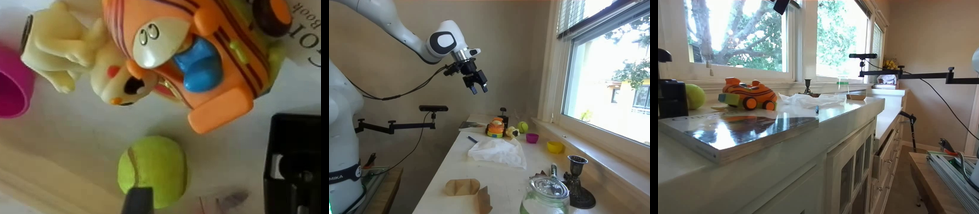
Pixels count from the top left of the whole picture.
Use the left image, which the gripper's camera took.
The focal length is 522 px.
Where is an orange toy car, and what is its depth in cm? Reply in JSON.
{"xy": [180, 11], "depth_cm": 28.2}
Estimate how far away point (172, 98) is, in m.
0.41
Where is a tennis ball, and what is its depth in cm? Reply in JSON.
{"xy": [156, 171], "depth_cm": 41.9}
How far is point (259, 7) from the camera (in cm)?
30.4
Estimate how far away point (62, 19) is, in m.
0.34
